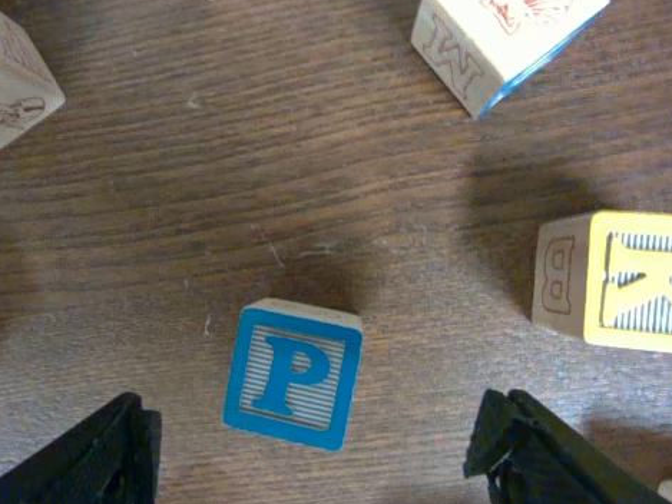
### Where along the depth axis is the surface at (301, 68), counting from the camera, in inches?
5.7

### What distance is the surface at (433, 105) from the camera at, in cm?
14.5

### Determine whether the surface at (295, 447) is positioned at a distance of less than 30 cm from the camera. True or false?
True

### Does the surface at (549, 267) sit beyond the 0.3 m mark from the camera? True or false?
False

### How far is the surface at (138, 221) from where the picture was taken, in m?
0.145

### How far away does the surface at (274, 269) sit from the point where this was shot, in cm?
14.4

